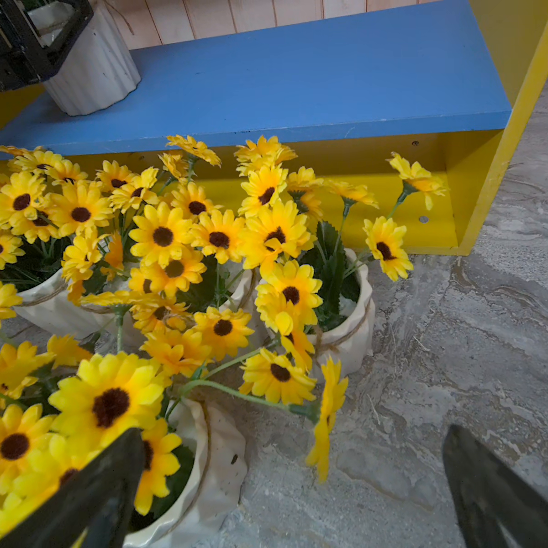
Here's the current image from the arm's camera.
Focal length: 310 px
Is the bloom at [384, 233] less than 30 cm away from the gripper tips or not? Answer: Yes.
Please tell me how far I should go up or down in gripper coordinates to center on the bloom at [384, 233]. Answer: Up: 2.3 cm.
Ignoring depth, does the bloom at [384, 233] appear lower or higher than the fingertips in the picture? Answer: Higher.
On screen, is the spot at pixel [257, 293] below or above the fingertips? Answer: Above.
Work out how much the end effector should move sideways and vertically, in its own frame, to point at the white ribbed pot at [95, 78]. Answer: Left: 20.3 cm, up: 11.1 cm.
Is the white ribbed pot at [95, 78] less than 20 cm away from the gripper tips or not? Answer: No.
